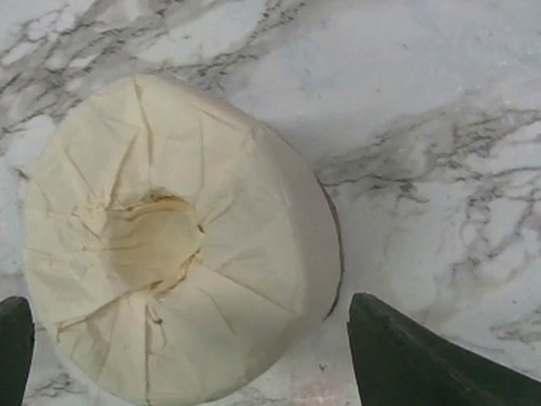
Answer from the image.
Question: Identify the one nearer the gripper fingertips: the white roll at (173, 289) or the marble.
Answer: white roll

